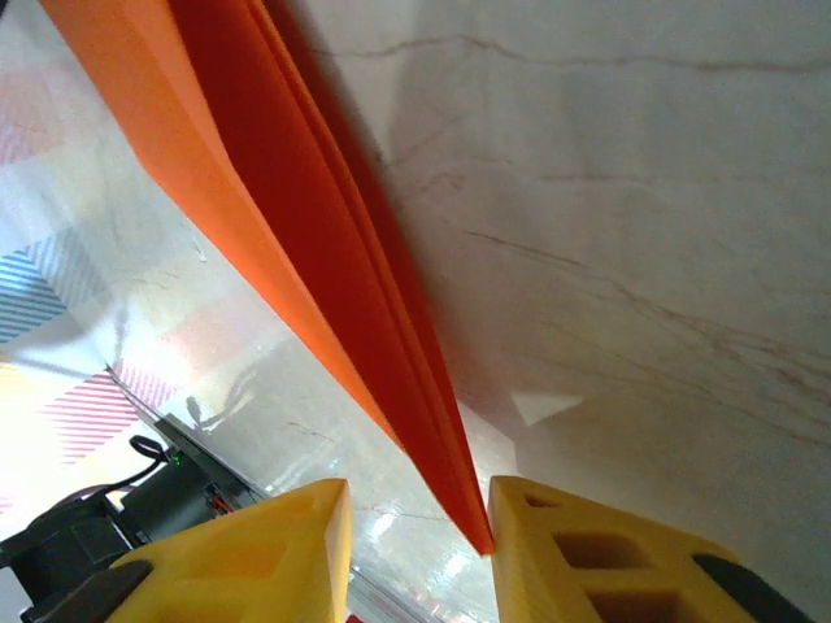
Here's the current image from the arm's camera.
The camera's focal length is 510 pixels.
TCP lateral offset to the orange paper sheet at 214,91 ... 30 mm to the left
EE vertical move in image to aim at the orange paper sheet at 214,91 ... Up
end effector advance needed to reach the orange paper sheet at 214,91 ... 14 mm
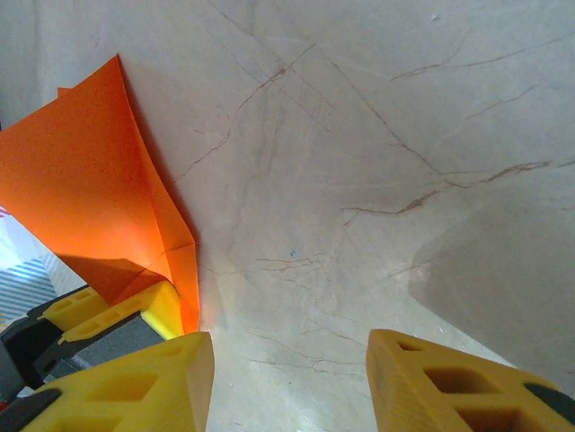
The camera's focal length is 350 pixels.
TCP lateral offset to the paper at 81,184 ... 103 mm to the left
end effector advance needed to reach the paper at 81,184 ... 97 mm
